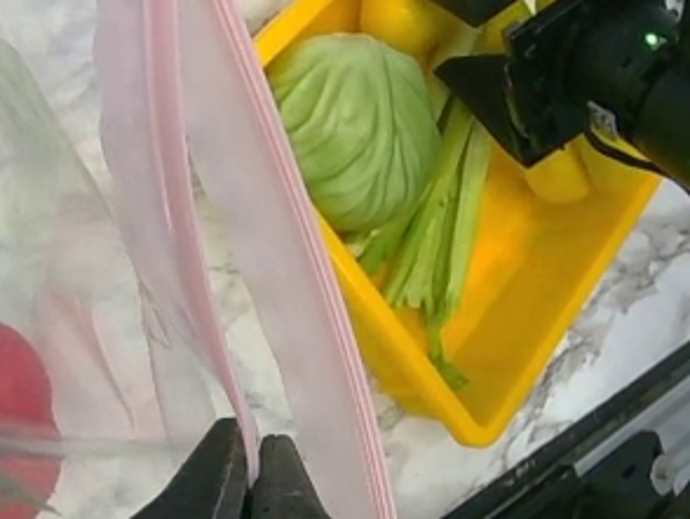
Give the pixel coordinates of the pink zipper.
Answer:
(165,71)

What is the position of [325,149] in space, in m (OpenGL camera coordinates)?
(-0.010, 0.050, -0.431)

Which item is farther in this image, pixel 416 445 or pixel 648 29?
pixel 416 445

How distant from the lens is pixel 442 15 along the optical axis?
515 mm

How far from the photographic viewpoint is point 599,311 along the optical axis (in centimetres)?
67.5

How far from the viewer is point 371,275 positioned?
0.531 meters

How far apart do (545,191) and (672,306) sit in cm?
20.2

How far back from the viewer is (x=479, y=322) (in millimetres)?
586

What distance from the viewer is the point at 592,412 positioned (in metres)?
0.662

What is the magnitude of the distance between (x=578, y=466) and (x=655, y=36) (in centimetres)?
32.7

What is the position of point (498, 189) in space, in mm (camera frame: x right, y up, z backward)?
(99, 44, -612)

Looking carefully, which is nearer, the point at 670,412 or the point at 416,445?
the point at 416,445

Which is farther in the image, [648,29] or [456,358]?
[456,358]

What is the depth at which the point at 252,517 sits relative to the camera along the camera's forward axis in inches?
4.05

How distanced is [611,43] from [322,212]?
15.1 cm

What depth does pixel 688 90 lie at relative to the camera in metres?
0.394

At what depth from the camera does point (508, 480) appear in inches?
23.59

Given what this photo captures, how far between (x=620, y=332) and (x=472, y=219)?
19.8 centimetres
